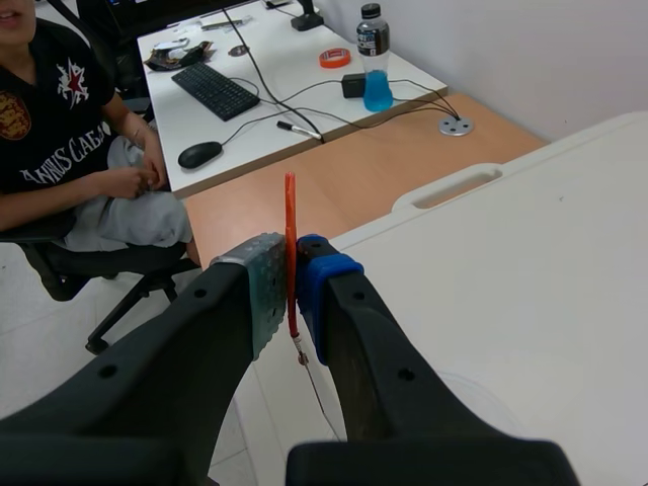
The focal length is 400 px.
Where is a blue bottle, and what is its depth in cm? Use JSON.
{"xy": [375, 29], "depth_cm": 78.9}
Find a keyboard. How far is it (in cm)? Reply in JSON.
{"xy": [226, 98], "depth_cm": 105.0}
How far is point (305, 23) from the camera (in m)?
1.324
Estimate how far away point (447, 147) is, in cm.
80.3
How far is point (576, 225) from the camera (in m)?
0.356
